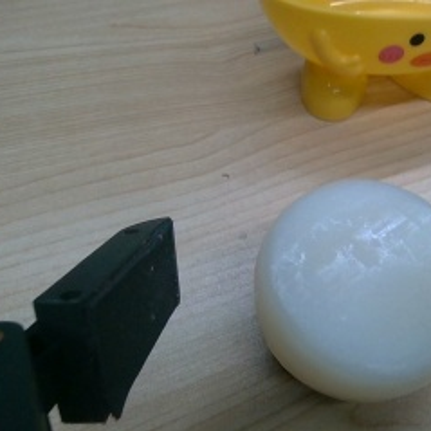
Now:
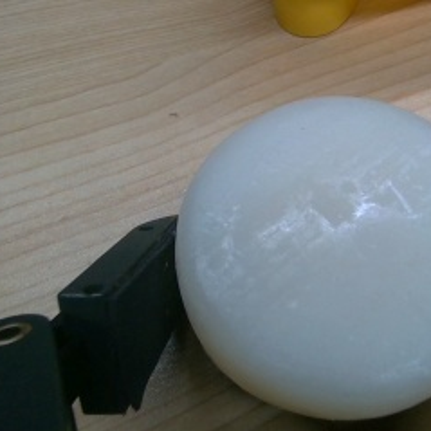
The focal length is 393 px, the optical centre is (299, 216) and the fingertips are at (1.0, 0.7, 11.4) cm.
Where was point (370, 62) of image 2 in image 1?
[375, 143]
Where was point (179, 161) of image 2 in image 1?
[231, 212]
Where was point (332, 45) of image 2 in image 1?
[346, 129]
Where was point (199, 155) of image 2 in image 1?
[247, 209]
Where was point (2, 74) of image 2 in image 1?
[86, 134]
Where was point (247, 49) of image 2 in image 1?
[282, 127]
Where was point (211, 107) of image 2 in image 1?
[255, 171]
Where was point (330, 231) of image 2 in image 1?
[365, 271]
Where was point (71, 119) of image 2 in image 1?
[144, 174]
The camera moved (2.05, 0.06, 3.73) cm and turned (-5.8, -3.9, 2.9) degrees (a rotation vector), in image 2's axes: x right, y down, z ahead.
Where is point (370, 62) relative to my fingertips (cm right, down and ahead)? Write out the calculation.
Same point in image 1: (375, 143)
Lens distortion: small
Corrected for the turn = (375, 143) rotated by (5.8, 3.9, -2.9) degrees = (400, 95)
Parallax in y = 95 − 62 = 33 px
Pixels from centre = 95 − 216 = -121 px
Depth = (focal length × move down − pixels from centre × move ahead) / parallax = (393 × 0.06 − (-121) × 3.73) / 33 = (23.58 − (-451.33)) / 33 = 474.91 / 33 = 14.4 cm
Right of the camera = (x − centre x) × depth / focal length = (370 − 299) × 14.4 / 393 = 2.6 cm
Down from the camera = (y − centre y) × depth / focal length = (62 − 216) × 14.4 / 393 = -5.6 cm
From the fingertips = (right, down, depth) − fingertips = (2.6, -5.6, 14.4) − (1.0, 0.7, 11.4) = (1.6, -6.3, 3.0) cm
Would the fingertips close on that exact spot? no
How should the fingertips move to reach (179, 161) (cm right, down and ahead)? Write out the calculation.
Same point in image 1: (231, 212)
Lens distortion: small
Corrected for the turn = (231, 212) rotated by (5.8, 3.9, -2.9) degrees = (257, 175)
Parallax in x = 257 − 179 = 78 px
Pixels from centre = 257 − 299 = -42 px
Depth = (focal length × move right − pixels from centre × move ahead) / parallax = (393 × 2.05 − (-42) × 3.73) / 78 = (805.65 − (-156.66)) / 78 = 962.31 / 78 = 12.3 cm
Right of the camera = (x − centre x) × depth / focal length = (179 − 299) × 12.3 / 393 = -3.8 cm
Down from the camera = (y − centre y) × depth / focal length = (161 − 216) × 12.3 / 393 = -1.7 cm
From the fingertips = (right, down, depth) − fingertips = (-3.8, -1.7, 12.3) − (1.0, 0.7, 11.4) = (-4.8, -2.4, 0.9) cm
Would the fingertips close on that exact spot? no
